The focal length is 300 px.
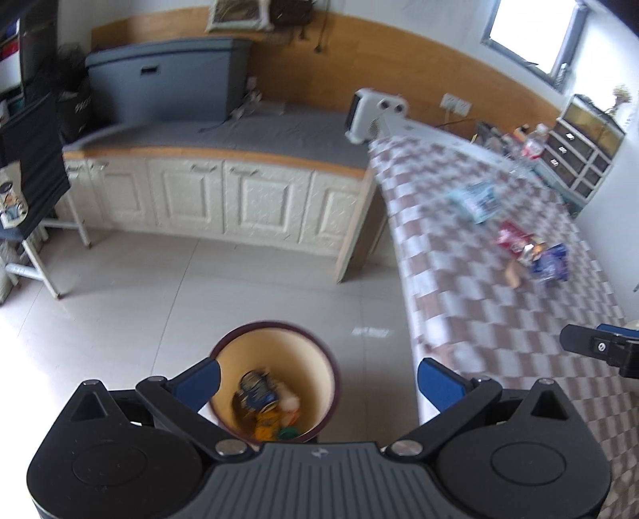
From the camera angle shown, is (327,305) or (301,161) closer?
(301,161)

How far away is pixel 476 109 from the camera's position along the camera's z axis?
123.2 centimetres

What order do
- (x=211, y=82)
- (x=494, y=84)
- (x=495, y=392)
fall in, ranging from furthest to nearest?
(x=494, y=84) > (x=211, y=82) > (x=495, y=392)

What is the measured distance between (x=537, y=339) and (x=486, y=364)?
13.5cm

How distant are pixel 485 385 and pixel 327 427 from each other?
94.3 centimetres

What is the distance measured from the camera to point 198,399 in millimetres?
114

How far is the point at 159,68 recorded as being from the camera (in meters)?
0.820

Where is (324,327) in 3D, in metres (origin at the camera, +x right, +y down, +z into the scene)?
(0.022, 0.141, 1.174)

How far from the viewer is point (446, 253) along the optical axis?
1.392ft

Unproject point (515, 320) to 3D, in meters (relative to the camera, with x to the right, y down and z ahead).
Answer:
(0.290, 0.043, 0.369)

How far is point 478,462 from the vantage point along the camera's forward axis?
0.049m

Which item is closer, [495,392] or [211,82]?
[495,392]

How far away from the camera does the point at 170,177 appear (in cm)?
105.2

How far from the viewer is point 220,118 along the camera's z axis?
104.2 centimetres

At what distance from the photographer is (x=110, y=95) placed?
86.3 cm

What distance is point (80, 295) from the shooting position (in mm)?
1017

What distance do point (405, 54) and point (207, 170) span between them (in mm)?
1091

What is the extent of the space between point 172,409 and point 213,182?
117.6 centimetres

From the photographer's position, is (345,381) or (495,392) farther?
(345,381)

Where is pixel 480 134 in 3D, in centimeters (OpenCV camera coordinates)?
(85.8, -83.4, 125.3)

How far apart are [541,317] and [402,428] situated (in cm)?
73.4

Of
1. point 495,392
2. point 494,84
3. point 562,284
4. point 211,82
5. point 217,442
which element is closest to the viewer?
point 217,442

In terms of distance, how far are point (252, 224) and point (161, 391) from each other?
1247mm
